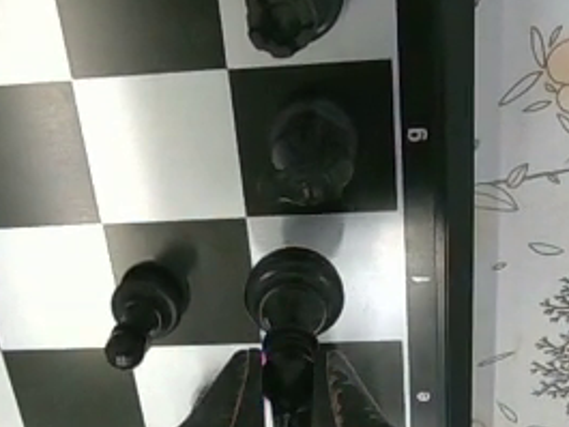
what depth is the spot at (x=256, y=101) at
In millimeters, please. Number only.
167
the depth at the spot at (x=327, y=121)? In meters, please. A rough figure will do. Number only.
0.16
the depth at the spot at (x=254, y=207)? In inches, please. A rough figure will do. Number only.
7
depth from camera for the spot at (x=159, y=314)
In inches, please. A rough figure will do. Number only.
7
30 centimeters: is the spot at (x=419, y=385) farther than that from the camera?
no
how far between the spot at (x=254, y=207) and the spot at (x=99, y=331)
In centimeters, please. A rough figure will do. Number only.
5
